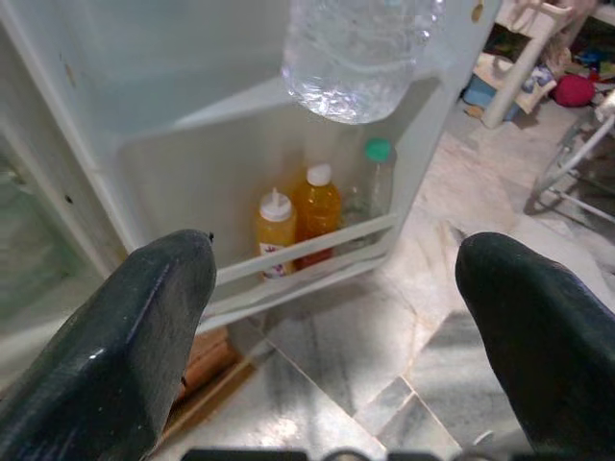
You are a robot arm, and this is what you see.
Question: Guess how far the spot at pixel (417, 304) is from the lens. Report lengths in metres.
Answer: roughly 0.943 metres

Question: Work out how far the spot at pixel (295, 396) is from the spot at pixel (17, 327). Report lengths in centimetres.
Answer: roughly 50.0 centimetres

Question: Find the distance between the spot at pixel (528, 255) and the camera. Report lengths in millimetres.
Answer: roughly 80 millimetres

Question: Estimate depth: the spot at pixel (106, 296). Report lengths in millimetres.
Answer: roughly 64 millimetres

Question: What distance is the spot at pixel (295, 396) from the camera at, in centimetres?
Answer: roughly 78.9 centimetres

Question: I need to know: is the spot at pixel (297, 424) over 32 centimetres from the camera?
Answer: yes

